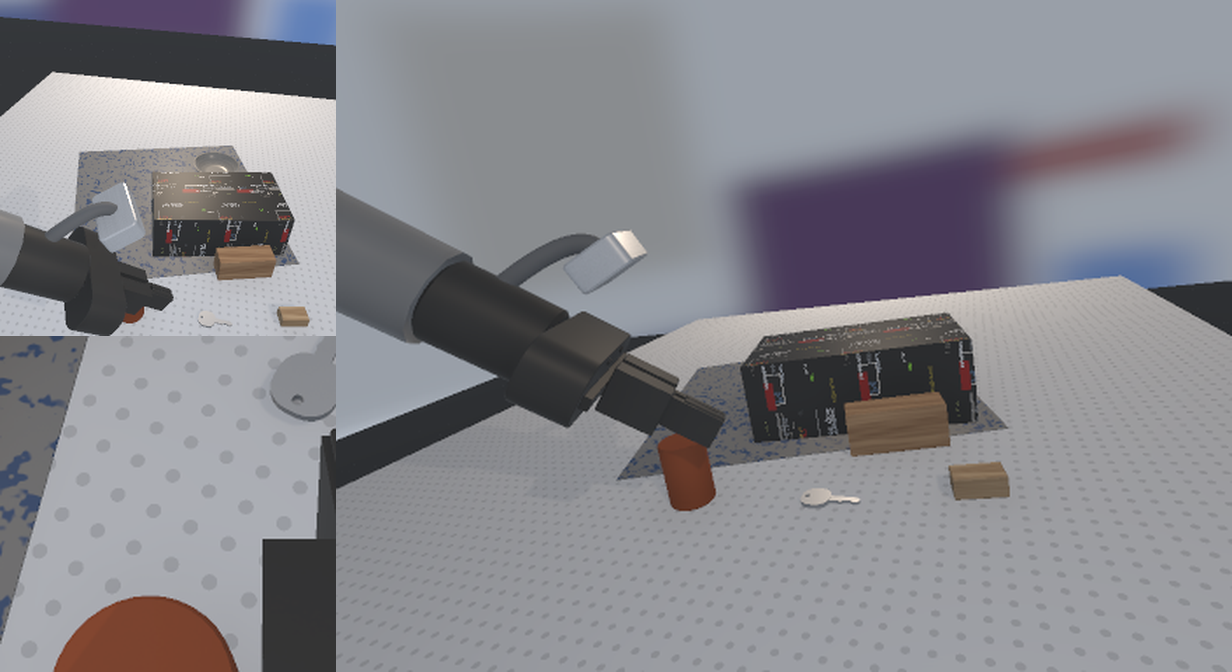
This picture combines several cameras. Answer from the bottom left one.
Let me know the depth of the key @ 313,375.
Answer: 8.3 inches
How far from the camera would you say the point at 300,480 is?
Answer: 8.0 inches
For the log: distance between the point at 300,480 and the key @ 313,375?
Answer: 1.5 inches
